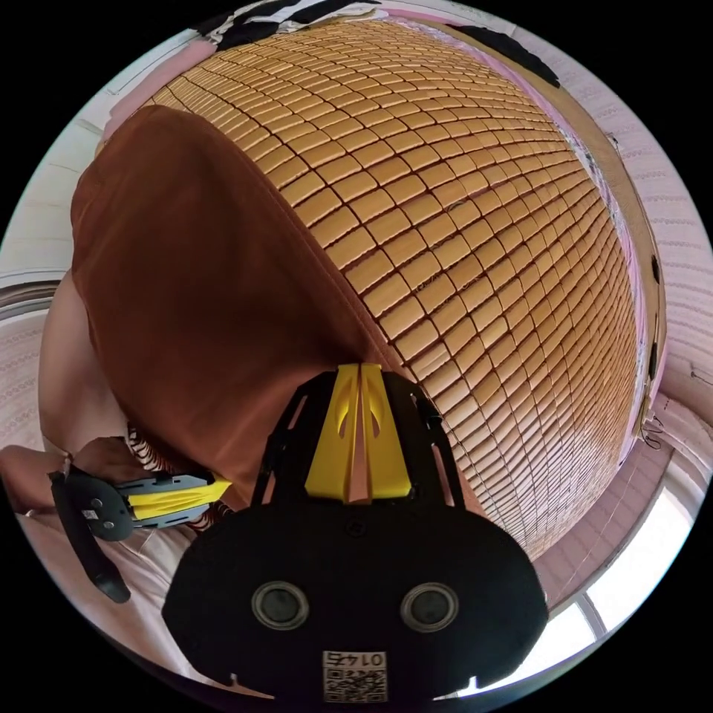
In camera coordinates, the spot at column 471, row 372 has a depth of 20.7 cm.
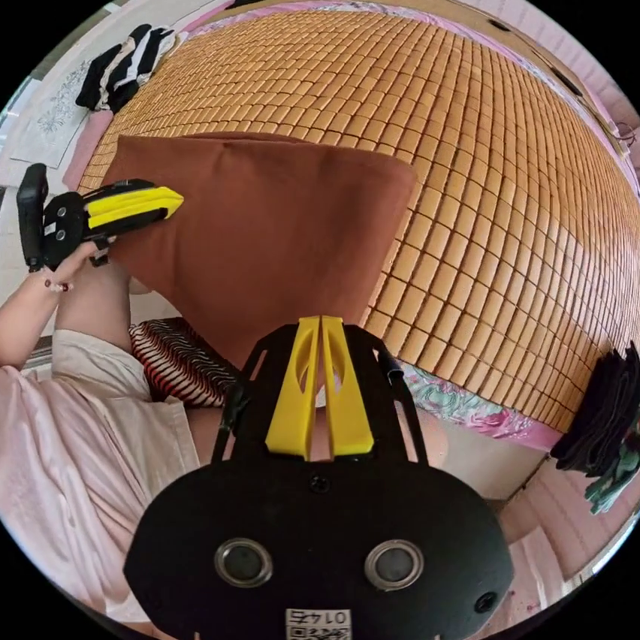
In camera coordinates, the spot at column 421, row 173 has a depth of 22.2 cm.
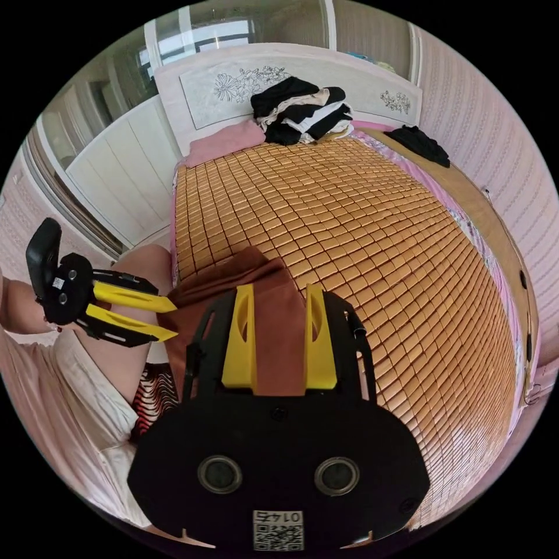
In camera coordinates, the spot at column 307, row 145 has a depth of 54.8 cm.
